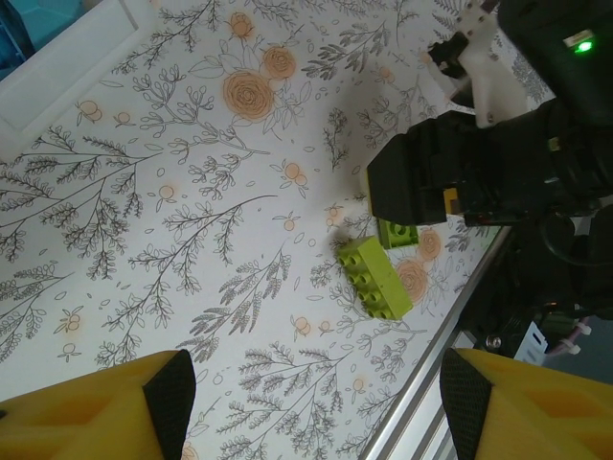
Input: the depth at the green lego at x=375, y=277 in centimetres? Format: JSON
Output: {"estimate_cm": 27.3}
Input: The surface at x=557, y=52 vs the surface at x=466, y=272: is the first one farther from the camera? Format: JSON
Output: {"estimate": false}
Input: How much distance separates the camera from the surface at x=182, y=392 in centimetres? Format: JSON
Output: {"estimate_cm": 8.7}
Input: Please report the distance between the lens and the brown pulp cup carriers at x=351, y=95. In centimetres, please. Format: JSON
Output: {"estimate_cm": null}
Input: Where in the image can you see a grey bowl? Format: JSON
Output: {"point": null}
